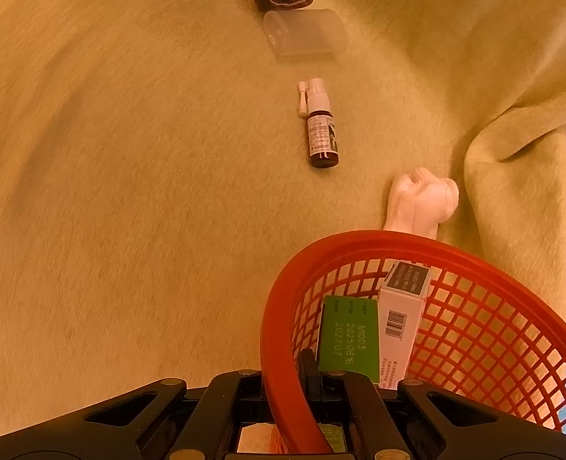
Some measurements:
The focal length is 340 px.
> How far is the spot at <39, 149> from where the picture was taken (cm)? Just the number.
21.9
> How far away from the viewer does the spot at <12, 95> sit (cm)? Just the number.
21.2
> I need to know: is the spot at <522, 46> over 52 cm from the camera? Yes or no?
no
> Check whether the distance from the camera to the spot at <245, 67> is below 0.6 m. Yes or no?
yes
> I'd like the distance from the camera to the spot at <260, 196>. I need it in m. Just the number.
0.270
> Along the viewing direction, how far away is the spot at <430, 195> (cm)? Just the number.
32.2
